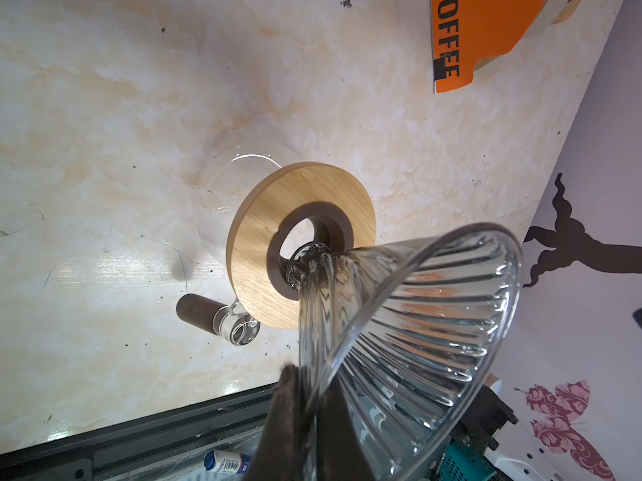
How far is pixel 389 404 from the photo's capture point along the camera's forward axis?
0.136 meters

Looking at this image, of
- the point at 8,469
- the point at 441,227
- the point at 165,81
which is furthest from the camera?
the point at 441,227

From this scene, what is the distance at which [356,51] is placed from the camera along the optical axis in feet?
0.865

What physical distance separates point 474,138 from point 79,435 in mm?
583

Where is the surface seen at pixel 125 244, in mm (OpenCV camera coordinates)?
(-163, 3, 213)

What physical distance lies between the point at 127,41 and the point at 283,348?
325 millimetres

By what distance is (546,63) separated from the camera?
0.443 meters

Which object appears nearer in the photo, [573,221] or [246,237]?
[246,237]

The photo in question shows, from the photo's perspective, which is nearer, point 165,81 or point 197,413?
point 165,81

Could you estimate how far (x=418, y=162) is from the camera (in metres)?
0.363

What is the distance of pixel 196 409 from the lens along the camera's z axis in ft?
1.011

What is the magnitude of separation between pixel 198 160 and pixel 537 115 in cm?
56.3

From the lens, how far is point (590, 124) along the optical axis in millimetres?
589

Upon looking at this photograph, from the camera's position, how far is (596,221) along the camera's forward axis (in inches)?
23.10

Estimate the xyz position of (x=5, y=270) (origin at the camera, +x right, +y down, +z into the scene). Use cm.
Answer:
(-22.6, 2.0, 17.9)

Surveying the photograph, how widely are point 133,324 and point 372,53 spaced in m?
0.340

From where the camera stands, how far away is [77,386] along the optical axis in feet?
0.760

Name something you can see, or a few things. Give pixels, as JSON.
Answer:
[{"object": "wooden ring", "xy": [269, 233]}]
